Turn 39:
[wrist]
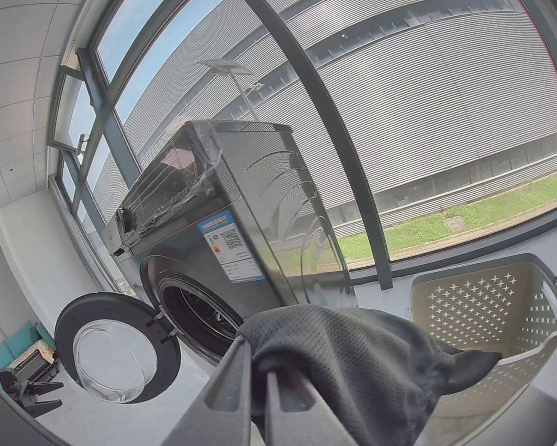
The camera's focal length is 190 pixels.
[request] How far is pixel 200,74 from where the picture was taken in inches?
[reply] 35.8 inches.
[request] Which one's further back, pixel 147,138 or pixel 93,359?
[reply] Pixel 147,138.
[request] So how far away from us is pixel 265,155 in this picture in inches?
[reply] 13.7 inches.
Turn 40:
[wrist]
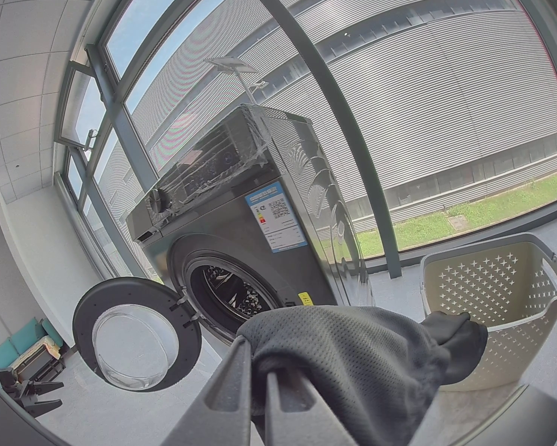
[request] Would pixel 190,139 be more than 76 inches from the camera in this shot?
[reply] No.
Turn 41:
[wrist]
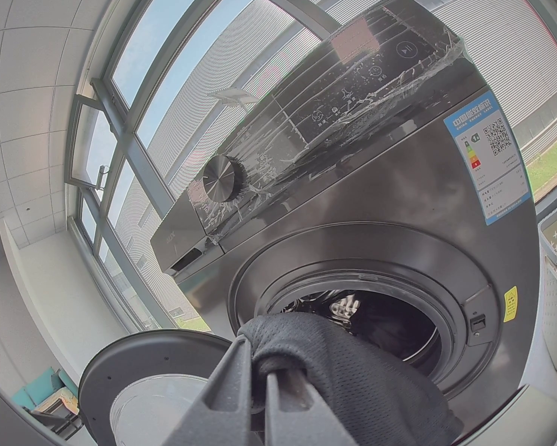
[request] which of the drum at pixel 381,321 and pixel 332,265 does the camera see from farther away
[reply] The drum at pixel 381,321.
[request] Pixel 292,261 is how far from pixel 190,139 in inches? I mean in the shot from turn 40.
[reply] 49.6 inches.
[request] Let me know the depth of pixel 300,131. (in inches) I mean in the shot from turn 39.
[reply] 33.6 inches.
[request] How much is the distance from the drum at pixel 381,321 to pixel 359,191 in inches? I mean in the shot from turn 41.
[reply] 13.0 inches.
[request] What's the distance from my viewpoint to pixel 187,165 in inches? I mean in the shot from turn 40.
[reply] 13.1 inches.
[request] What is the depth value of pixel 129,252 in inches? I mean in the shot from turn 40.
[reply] 88.9 inches.
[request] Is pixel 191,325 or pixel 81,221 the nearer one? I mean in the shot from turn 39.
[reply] Pixel 191,325.
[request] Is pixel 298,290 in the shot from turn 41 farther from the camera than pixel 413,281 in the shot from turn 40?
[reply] No.
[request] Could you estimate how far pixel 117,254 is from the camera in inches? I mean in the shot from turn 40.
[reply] 98.5 inches.
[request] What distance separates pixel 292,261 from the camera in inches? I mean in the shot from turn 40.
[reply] 13.0 inches.
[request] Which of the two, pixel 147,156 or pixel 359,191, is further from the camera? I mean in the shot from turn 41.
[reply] Pixel 147,156.
